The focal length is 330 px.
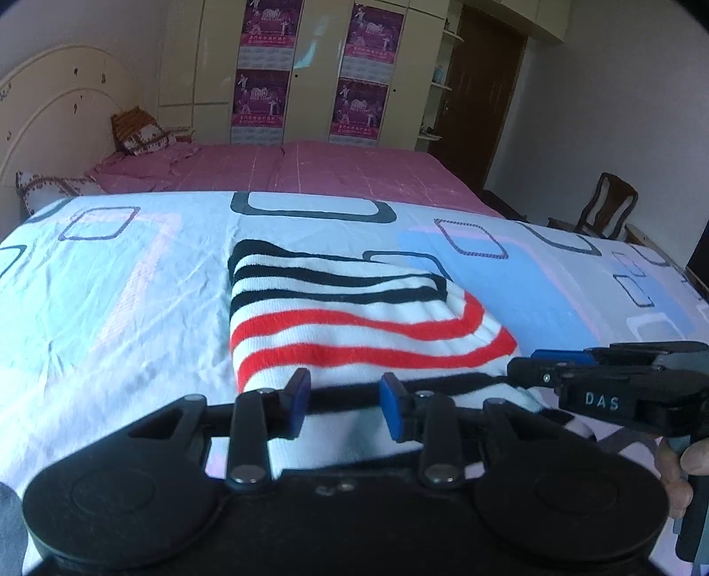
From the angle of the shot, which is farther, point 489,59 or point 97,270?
point 489,59

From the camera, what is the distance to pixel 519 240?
564 mm

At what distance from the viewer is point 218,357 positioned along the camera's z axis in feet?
0.800

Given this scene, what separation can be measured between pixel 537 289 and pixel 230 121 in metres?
2.384

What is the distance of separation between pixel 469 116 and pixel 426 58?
3.378 feet

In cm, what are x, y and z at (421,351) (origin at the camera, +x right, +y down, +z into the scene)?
(5.1, 3.4, 22.4)

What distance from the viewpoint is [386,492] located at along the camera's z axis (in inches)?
2.19

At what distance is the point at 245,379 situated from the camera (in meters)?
0.177

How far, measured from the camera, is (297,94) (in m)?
2.053

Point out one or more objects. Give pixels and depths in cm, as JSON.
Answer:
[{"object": "pink bed", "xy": [332, 168], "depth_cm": 140.1}, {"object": "folded knit garment", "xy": [354, 319], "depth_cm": 23.1}, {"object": "wooden chair", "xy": [607, 207], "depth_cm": 192.7}, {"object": "patterned bedsheet", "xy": [110, 287], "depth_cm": 27.3}]

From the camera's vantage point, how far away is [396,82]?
212.8 cm

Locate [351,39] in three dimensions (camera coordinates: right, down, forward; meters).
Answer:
(0.026, -1.902, 1.836)

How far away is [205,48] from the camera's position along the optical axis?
1.638m

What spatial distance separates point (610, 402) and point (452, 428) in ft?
0.295

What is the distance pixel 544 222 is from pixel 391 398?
10.730 feet

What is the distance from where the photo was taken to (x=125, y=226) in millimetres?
366

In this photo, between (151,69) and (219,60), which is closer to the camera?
(151,69)

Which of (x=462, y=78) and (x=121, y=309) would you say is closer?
(x=121, y=309)
